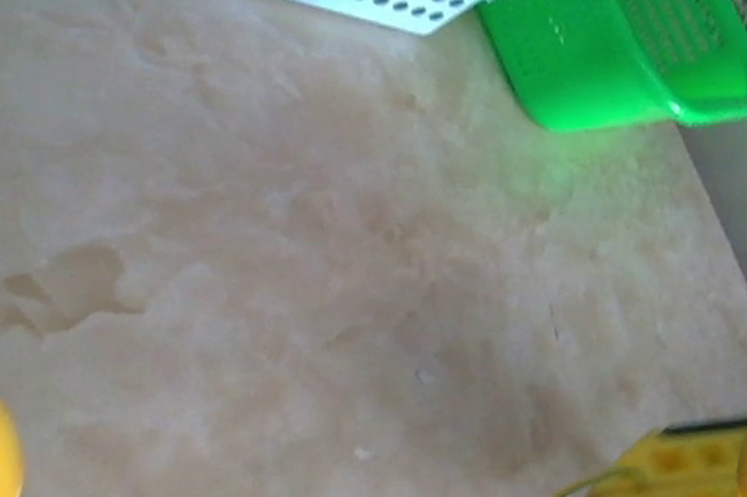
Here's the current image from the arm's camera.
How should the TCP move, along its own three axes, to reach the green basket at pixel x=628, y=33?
right 138 millimetres; down 31 millimetres; forward 324 millimetres

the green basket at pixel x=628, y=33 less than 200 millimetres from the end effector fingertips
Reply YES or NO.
NO

